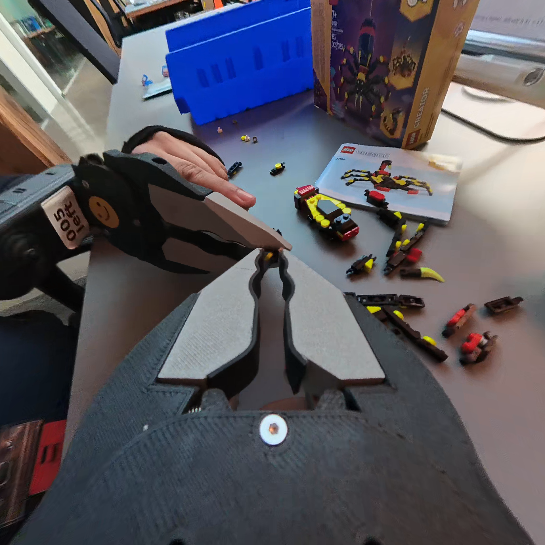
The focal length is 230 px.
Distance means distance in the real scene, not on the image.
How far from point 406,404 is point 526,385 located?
141 mm

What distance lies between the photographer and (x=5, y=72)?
3041mm

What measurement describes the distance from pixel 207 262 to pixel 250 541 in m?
0.157

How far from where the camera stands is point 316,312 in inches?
3.41

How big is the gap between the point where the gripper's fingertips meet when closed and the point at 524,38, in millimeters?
288

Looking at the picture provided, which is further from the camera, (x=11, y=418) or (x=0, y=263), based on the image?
(x=11, y=418)

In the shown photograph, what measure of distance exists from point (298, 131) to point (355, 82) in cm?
9.3

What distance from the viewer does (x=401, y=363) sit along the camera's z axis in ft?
0.225

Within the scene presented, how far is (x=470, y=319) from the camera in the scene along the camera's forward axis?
159 millimetres

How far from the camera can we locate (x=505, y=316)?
0.156 meters

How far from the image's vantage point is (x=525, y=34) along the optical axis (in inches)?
7.67

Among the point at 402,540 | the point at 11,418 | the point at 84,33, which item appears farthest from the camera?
the point at 84,33

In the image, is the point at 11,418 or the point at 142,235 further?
the point at 11,418

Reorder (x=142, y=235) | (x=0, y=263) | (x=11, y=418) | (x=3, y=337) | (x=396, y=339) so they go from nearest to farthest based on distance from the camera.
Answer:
(x=396, y=339), (x=0, y=263), (x=142, y=235), (x=11, y=418), (x=3, y=337)

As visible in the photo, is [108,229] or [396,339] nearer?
[396,339]

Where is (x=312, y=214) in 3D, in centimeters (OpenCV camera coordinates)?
(3.9, -5.6, 22.1)

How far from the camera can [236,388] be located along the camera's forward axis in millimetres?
72

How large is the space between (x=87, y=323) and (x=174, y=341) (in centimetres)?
20.1

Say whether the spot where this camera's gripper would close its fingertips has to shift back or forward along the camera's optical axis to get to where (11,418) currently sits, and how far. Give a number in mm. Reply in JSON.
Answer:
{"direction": "forward", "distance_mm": 64}

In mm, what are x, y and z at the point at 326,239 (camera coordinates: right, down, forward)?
(53, -31, 221)

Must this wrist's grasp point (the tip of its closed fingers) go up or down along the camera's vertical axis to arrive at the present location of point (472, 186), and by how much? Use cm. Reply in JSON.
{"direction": "up", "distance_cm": 7.1}

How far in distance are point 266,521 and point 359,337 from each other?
0.053 m

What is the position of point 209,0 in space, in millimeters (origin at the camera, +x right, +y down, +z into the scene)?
(-1353, -5855, 4920)

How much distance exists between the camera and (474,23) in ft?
0.727

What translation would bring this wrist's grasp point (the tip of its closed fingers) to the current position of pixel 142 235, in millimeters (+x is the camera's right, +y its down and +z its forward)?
(-100, -14, 24)

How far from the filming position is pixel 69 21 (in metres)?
0.783

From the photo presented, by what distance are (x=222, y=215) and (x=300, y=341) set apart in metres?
0.102
